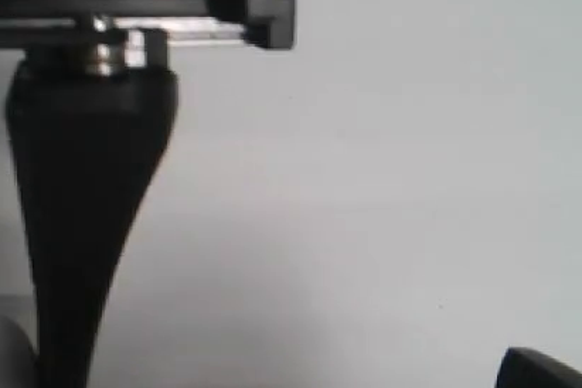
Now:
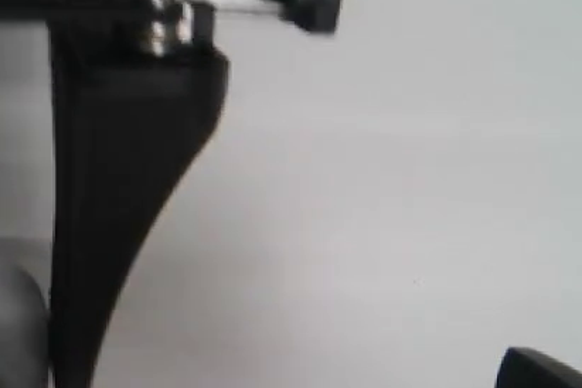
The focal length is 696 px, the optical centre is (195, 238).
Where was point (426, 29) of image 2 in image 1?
[415, 54]
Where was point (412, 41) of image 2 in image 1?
[401, 67]
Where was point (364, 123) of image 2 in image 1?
[360, 151]
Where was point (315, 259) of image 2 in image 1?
[321, 292]
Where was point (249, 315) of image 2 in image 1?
[256, 354]
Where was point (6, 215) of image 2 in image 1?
out of view
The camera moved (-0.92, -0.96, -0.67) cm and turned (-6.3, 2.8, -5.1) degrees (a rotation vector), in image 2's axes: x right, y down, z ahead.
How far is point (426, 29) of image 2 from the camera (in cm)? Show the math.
Same point in image 1: (415, 54)
Lens distortion: small
Corrected for the turn = (415, 54) rotated by (6.3, -2.8, 5.1) degrees = (404, -8)
Shift in y = -8 - 29 = -37 px
Pixels from centre = -8 - 238 = -246 px
Depth = (focal length * move down - pixels from centre * move ahead) / shift = (696 * (-0.96) - (-246) * (-0.67)) / (-37) = (-668.16 - 164.82) / (-37) = -832.98 / (-37) = 22.5 cm
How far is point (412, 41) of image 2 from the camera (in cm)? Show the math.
Same point in image 1: (401, 67)
Lens distortion: small
Corrected for the turn = (401, 67) rotated by (6.3, -2.8, 5.1) degrees = (389, 5)
Shift in y = 5 - 41 = -36 px
Pixels from centre = 5 - 238 = -233 px
Depth = (focal length * move down - pixels from centre * move ahead) / shift = (696 * (-0.96) - (-233) * (-0.67)) / (-36) = (-668.16 - 156.11) / (-36) = -824.27 / (-36) = 22.9 cm
